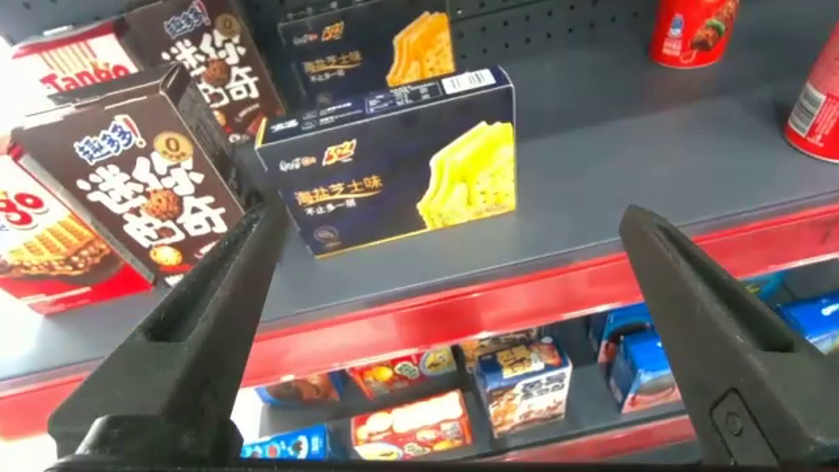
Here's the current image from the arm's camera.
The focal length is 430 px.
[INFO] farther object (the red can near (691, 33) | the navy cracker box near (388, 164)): The red can
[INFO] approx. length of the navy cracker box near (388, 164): 16.2 cm
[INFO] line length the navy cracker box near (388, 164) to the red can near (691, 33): 32.4 cm
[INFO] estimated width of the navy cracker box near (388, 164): 10.6 cm
